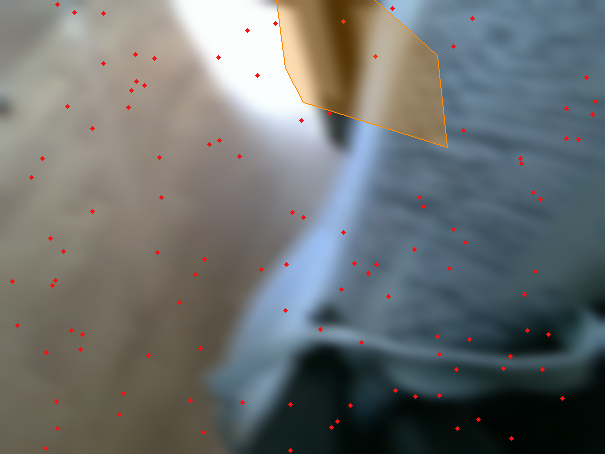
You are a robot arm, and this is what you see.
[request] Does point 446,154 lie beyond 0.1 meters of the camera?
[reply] no
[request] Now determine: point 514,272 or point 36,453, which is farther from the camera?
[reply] point 36,453
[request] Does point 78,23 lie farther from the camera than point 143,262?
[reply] yes
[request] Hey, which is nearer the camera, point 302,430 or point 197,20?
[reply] point 302,430
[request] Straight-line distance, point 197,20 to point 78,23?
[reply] about 0.349 meters
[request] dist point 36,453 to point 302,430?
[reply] about 0.841 meters
